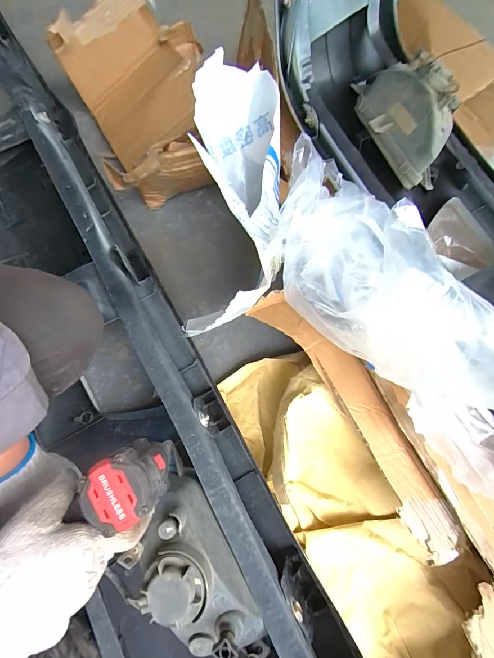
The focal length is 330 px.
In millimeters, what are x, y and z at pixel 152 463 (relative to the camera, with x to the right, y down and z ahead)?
(-82, 116, 283)

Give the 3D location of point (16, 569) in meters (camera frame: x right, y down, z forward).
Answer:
(-0.156, 0.163, 0.221)

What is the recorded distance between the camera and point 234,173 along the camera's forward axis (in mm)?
517

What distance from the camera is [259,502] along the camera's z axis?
0.445m

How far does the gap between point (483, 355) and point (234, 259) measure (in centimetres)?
42.3

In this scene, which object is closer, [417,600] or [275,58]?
[417,600]

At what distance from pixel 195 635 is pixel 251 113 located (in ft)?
2.120

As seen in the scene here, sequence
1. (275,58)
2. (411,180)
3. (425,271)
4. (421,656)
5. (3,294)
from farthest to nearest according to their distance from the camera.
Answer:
1. (411,180)
2. (275,58)
3. (421,656)
4. (3,294)
5. (425,271)

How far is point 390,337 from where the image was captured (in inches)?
13.02

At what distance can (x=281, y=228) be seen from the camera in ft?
1.354

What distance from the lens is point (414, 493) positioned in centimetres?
39.2

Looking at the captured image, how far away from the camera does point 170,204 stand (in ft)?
2.114

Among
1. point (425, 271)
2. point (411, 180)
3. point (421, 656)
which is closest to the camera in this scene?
point (425, 271)

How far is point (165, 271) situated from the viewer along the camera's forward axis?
0.596m

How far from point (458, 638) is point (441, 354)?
0.366 metres

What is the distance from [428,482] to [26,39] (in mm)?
1296

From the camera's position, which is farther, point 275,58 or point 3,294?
point 275,58

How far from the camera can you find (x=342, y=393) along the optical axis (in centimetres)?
43.0

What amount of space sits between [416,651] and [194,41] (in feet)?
3.733

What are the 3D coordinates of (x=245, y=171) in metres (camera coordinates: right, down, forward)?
(-0.003, -0.249, 0.517)

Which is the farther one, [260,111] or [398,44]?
[398,44]

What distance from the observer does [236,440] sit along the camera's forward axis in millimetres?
473

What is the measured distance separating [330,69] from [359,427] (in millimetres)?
700
